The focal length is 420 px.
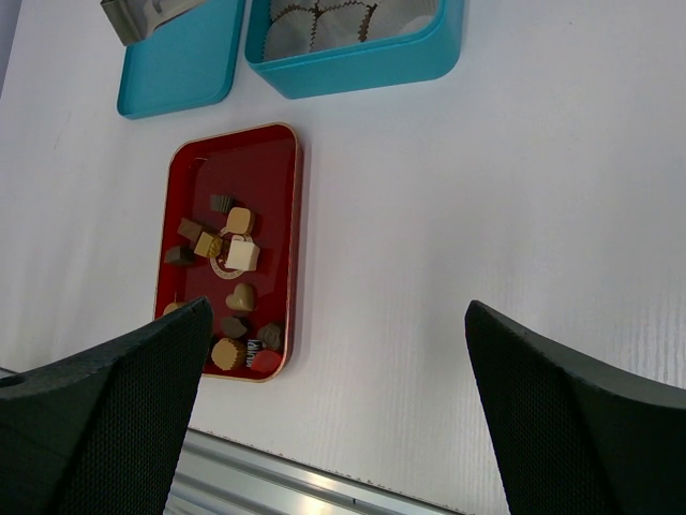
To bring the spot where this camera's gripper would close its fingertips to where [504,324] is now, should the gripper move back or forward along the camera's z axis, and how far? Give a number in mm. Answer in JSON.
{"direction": "back", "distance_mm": 32}

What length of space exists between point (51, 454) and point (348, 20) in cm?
38.8

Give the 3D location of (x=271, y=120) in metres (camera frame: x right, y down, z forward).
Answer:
(-0.074, -0.138, 0.424)

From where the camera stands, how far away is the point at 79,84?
601mm

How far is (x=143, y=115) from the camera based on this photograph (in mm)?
515

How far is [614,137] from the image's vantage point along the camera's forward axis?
28.4cm

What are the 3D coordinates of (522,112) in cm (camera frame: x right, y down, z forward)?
(13.4, -10.9, 31.4)

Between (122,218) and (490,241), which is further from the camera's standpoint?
(122,218)

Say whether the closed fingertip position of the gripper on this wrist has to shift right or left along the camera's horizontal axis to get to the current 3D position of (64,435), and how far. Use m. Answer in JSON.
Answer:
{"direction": "left", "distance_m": 0.046}

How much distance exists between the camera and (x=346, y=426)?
33.9cm

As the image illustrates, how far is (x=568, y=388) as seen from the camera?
8.2cm

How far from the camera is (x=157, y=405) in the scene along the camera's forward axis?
0.348ft

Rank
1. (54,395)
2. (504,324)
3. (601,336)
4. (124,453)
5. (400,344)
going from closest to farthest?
1. (54,395)
2. (124,453)
3. (504,324)
4. (601,336)
5. (400,344)

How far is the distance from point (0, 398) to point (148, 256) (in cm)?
45.1

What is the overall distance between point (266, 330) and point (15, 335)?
17.43 inches

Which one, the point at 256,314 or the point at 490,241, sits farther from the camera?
the point at 256,314

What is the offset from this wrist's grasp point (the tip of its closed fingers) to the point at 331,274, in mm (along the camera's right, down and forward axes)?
(-8, -3, 217)

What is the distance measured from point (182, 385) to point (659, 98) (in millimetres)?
331

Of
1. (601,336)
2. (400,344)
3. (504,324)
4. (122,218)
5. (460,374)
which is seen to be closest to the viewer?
(504,324)

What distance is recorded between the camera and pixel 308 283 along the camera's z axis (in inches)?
14.79

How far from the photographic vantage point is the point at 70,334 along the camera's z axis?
1.710 ft

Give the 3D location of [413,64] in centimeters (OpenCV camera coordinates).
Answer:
(5.5, -15.3, 33.4)

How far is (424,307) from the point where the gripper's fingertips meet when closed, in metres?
0.19

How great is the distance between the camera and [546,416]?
0.297 feet

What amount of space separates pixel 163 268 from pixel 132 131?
0.688 ft

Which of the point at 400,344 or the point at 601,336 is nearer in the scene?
the point at 601,336

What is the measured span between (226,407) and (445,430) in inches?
8.14
